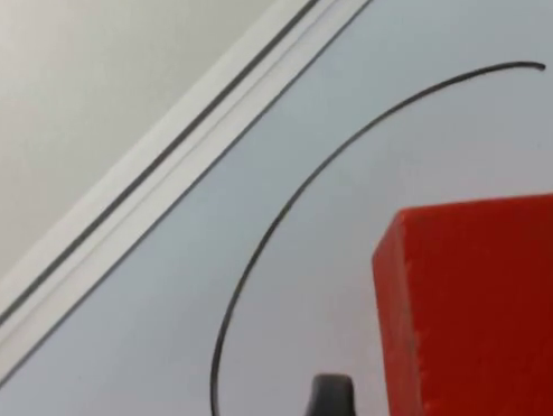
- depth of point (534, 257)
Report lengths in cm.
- 10.4 centimeters.
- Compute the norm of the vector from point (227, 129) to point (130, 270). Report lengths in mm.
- 42 millimeters.
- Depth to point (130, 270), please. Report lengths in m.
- 0.164 meters.
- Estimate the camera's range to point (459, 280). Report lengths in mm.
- 104 millimeters.
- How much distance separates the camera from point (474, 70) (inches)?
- 6.8 inches.
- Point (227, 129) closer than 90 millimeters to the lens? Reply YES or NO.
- NO.
